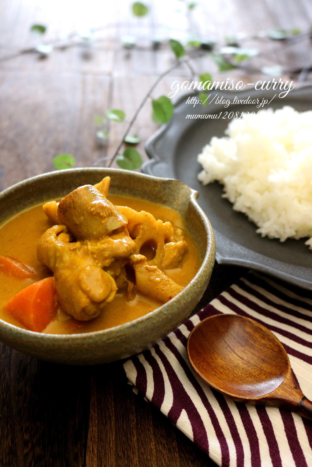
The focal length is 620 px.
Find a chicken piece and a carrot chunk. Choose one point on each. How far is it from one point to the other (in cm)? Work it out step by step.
Chicken piece: pixel (75, 274), depth ≈ 36.5 cm
Carrot chunk: pixel (34, 305), depth ≈ 37.2 cm
Gap in the image plane ≈ 3.1 cm
Depth gap = 37.2 − 36.5 = 0.7 cm
Distance = √(gap in the image plane² + depth gap²) = √(3.1² + 0.7²) = 3.2 cm
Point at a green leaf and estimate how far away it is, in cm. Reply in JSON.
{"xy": [162, 109], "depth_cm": 56.3}
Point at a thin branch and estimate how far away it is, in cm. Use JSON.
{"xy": [146, 97], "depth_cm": 60.3}
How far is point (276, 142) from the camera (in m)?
0.548
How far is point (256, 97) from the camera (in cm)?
62.3
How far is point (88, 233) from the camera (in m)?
0.380
